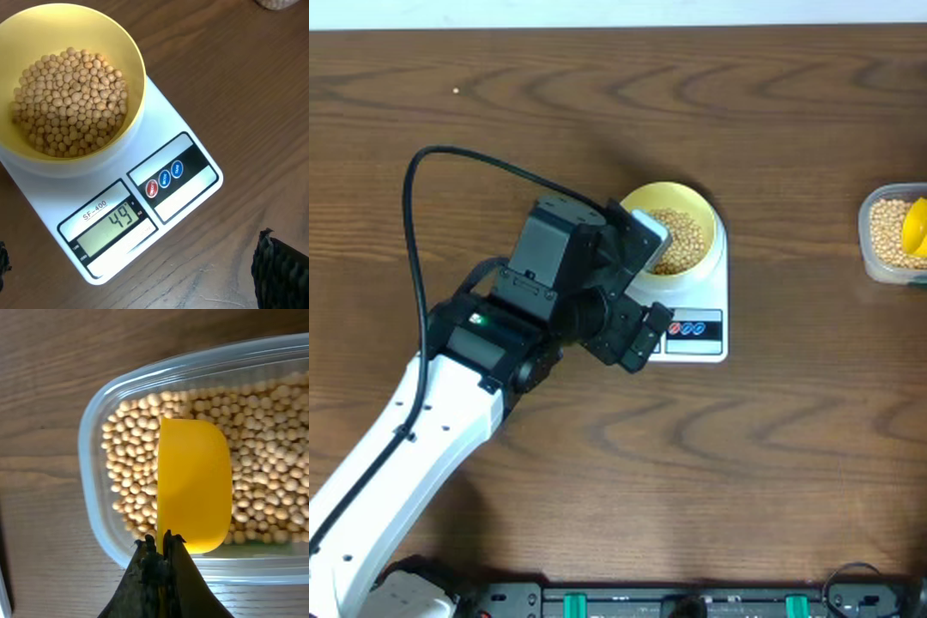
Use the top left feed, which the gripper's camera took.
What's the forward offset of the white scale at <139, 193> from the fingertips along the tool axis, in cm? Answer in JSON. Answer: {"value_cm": 13.2}
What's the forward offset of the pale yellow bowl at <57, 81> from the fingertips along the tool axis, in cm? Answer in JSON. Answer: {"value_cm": 16.0}
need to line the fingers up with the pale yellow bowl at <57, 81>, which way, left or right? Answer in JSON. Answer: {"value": "left"}
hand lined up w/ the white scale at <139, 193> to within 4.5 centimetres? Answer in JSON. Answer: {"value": false}
